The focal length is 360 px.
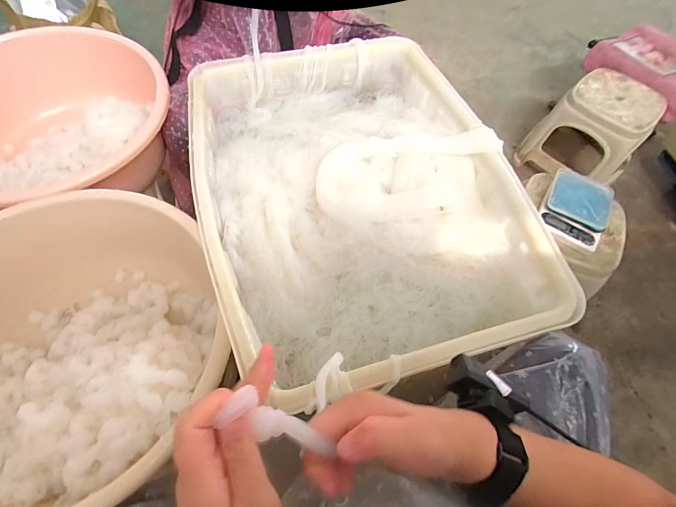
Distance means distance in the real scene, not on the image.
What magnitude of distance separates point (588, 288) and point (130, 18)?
1.854 metres

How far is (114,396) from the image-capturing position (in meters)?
0.429

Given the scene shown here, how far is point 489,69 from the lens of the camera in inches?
58.84

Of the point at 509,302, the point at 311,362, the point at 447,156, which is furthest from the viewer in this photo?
the point at 447,156

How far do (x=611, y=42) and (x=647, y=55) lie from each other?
0.111 m

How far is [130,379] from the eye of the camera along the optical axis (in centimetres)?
42.6

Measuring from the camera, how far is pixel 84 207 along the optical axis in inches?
28.12

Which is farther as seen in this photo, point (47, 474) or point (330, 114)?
point (330, 114)

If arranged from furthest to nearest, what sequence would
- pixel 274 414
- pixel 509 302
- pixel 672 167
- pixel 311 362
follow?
pixel 672 167 > pixel 509 302 > pixel 311 362 > pixel 274 414

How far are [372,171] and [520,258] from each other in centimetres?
29.8

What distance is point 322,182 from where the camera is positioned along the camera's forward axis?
0.641m

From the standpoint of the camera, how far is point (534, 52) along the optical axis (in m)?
1.528

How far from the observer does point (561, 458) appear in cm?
29.3

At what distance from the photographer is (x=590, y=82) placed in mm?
1018

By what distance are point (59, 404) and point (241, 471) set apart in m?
0.419

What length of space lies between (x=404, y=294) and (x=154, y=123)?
1.866 feet

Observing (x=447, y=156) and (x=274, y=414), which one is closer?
(x=274, y=414)

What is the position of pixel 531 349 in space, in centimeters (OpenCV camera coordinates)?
(26.2, 13.0, 48.1)

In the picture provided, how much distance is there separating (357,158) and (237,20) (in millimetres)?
413

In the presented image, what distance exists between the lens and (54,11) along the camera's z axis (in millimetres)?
1238

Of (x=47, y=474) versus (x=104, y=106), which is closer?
(x=47, y=474)

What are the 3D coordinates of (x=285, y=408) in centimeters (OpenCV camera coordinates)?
(-6.3, 18.4, 42.3)

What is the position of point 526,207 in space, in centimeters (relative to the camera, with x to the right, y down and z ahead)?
(31.5, -7.6, 59.3)
